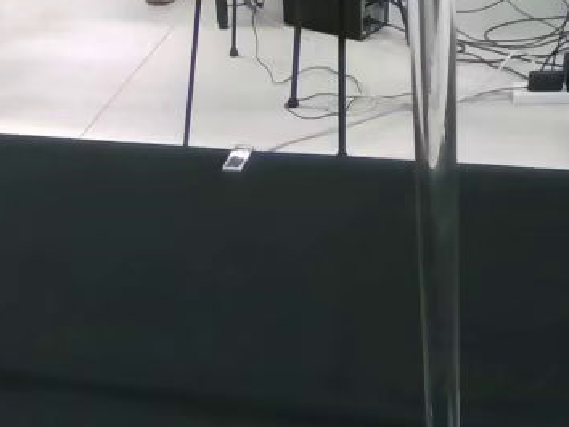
Say how far point [137, 134] is from point [211, 5]. (Unit: m) 0.86
please estimate depth for point [137, 134]
(Unit: m) 2.57
Distance of point [103, 113] from the lens, in m? 2.69
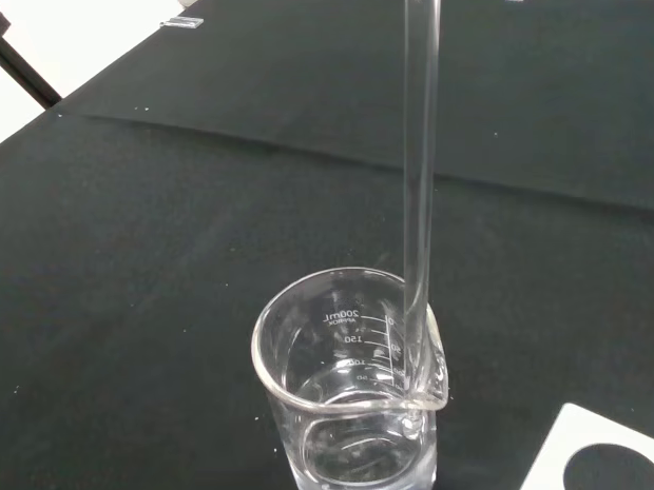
Say how far point [47, 253] is from point [387, 61]. (Unit: m) 0.33
please estimate depth for point [387, 61]
(Unit: m) 0.58
Distance of point [47, 253] from the lens, in m? 0.44
